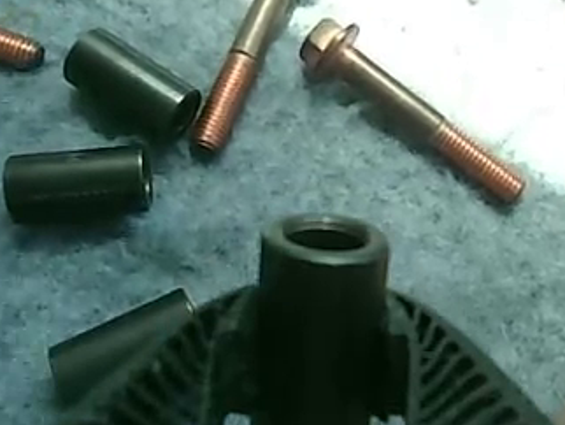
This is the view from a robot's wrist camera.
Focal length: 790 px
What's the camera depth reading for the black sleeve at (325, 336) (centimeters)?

11.9 cm

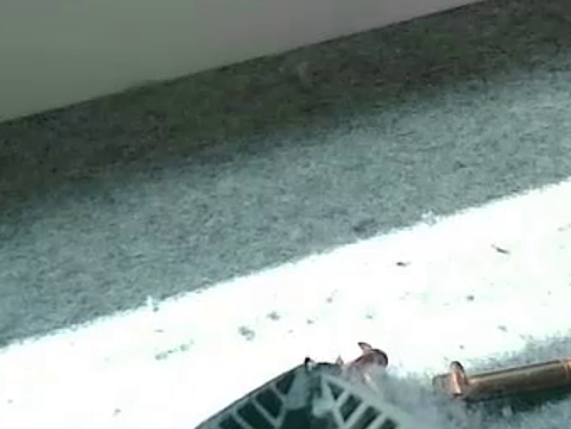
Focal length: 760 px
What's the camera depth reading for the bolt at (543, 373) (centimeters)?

25.5 cm

